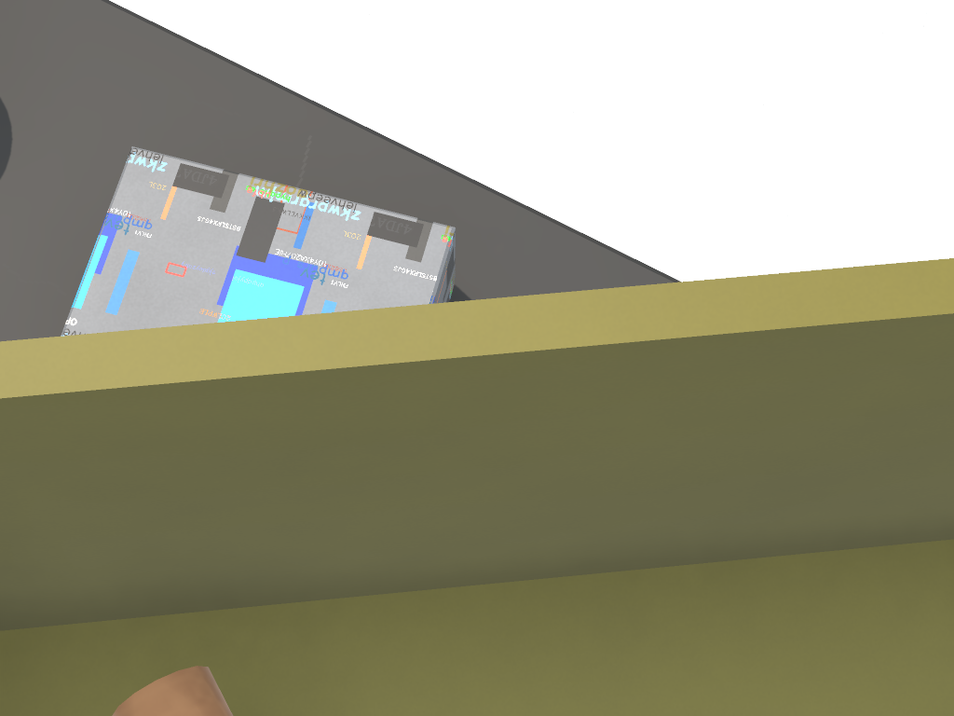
Q1. If I'm looking through this camera, how far away is the spot at (610, 276)?
A1. Around 47.1 cm.

Q2. How much is the distance from the spot at (610, 276) to the spot at (74, 674)?
A2. Around 17.4 cm.

Q3. farther from camera: the spot at (814, 265) than the spot at (701, 681)? Write 1 for yes and 0 for no.
A3. 1

Q4. quick q: the spot at (740, 545) under 30 cm from the cam? Write 1 for yes and 0 for no.
A4. 0

Q5. Which is more close to camera, the spot at (788, 334) or the spot at (74, 674)?
A5. The spot at (788, 334).

Q6. How far away from the viewer does the spot at (23, 142) sit?
A6. Around 48.2 cm.

